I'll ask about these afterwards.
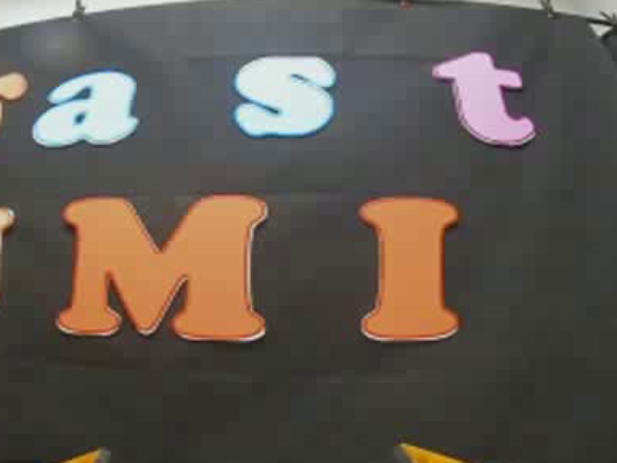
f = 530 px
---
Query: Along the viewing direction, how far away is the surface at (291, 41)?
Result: 39.9 in
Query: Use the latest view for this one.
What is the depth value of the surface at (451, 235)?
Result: 35.9 in
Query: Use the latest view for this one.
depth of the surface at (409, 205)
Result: 36.2 in
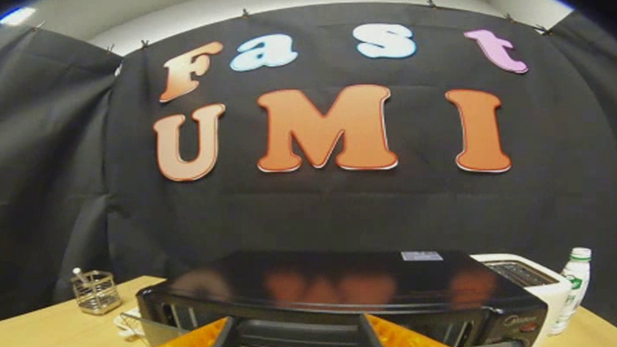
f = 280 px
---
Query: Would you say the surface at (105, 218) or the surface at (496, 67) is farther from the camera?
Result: the surface at (105, 218)
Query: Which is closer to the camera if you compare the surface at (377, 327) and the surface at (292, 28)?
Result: the surface at (377, 327)
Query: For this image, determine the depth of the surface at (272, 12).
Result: 33.6 in
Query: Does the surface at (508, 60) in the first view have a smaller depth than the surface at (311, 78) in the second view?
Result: no
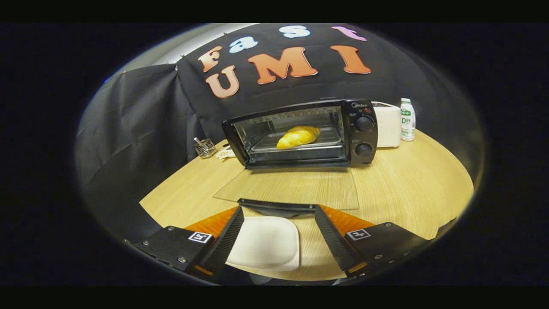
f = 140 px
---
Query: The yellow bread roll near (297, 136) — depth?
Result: 13.2 in
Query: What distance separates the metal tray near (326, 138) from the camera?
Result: 13.7 in
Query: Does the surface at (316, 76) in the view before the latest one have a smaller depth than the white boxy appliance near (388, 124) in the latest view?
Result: no
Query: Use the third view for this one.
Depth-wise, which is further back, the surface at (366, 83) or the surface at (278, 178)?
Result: the surface at (366, 83)
